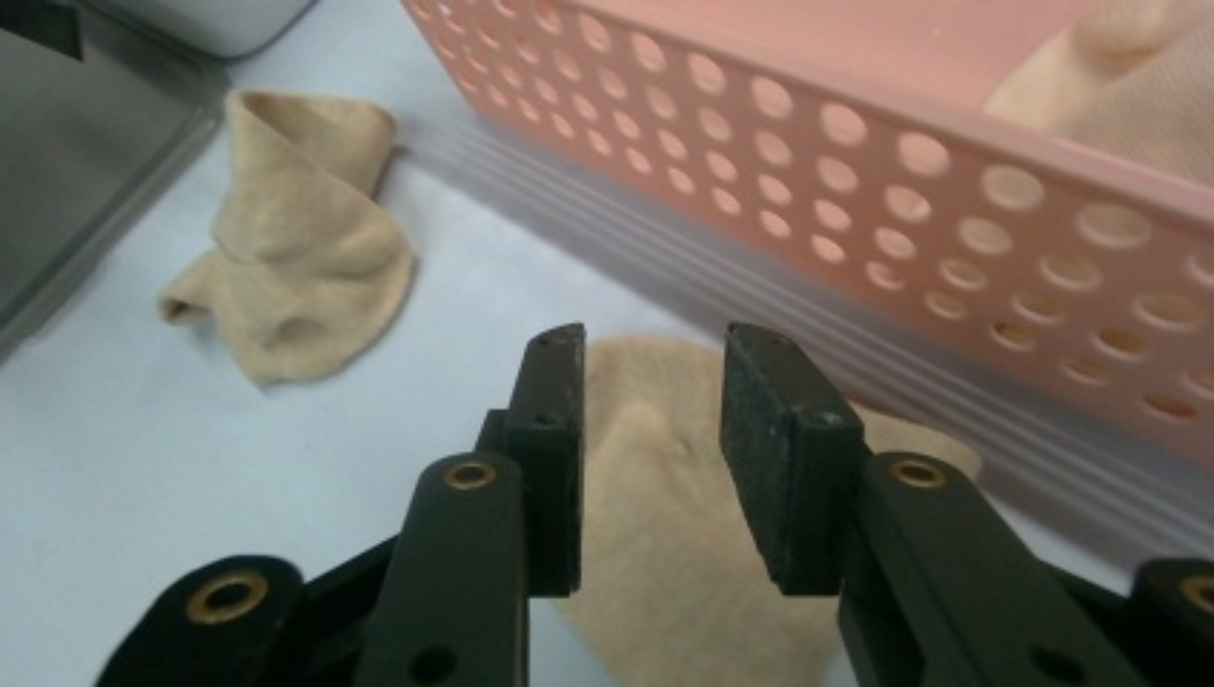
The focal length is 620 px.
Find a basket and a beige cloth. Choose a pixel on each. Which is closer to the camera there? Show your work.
Basket: pixel (783, 115), depth ≈ 12.3 cm
Beige cloth: pixel (302, 279), depth ≈ 19.6 cm
Comparison: 12.3 < 19.6
Closer to the camera: basket
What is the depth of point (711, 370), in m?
0.163
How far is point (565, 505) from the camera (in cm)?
7.7
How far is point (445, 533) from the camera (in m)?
0.061
